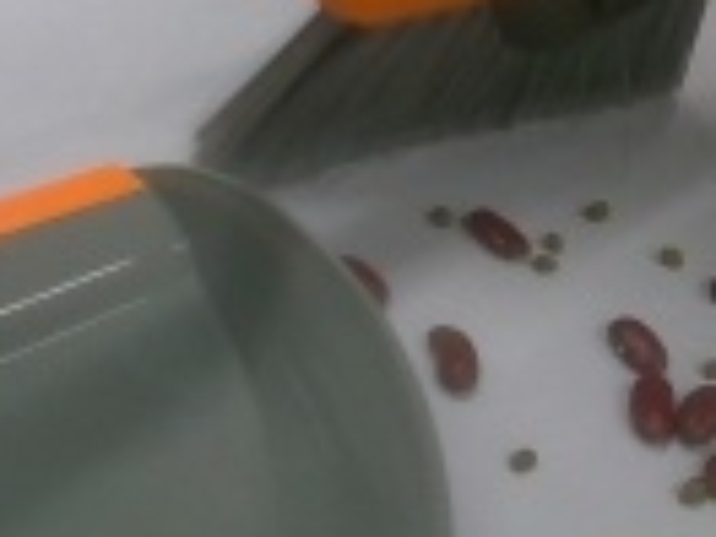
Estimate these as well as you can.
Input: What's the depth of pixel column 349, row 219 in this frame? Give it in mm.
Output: 266
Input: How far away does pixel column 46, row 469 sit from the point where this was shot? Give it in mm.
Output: 201
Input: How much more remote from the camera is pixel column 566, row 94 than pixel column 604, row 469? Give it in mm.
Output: 83
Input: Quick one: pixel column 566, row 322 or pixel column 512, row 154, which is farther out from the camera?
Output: pixel column 512, row 154
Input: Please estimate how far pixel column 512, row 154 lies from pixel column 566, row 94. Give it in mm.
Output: 27
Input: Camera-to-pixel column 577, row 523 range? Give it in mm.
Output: 215
